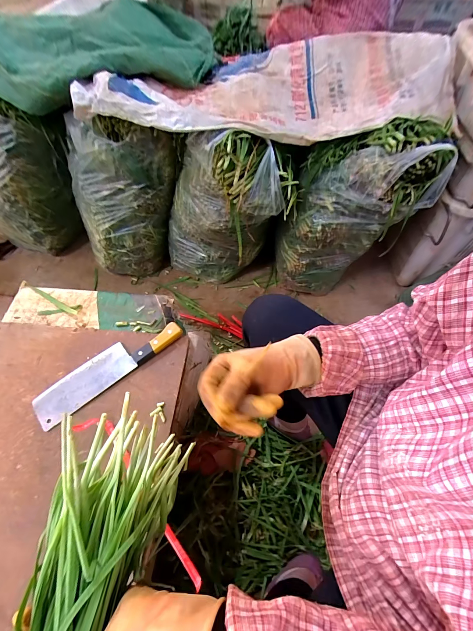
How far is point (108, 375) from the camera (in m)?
0.45
